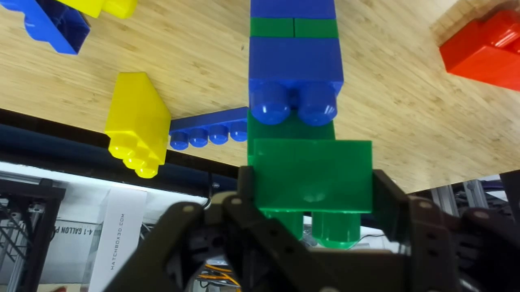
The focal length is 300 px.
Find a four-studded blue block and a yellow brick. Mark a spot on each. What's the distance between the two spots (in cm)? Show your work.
Four-studded blue block: at (219, 125), depth ≈ 40.4 cm
Yellow brick: at (139, 117), depth ≈ 32.3 cm
Gap across the image ≈ 7.5 cm
Depth gap = 40.4 - 32.3 = 8.1 cm
Total distance = √(gap across the image² + depth gap²) = √(7.5² + 8.1²) = 11.0 cm
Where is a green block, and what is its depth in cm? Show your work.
Pixel: (318, 28)
Opposite edges: (294, 27), (337, 28)
Span in the image = √((337 - 294)² + (28 - 27)²) = 43 px
Real span ≈ 3.1 cm
Distance from the camera = focal length · real span / span in the image = 300 · 3.1 / 43 = 21.6 cm
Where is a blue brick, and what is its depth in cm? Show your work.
Pixel: (295, 64)
Opposite edges: (249, 80), (343, 82)
Span in the image = √((343 - 249)² + (82 - 80)²) = 94 px
Real span ≈ 6.2 cm
Distance from the camera = focal length · real span / span in the image = 300 · 6.2 / 94 = 19.8 cm
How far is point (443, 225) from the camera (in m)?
0.11
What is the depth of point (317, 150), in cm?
15.6
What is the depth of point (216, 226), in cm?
11.4
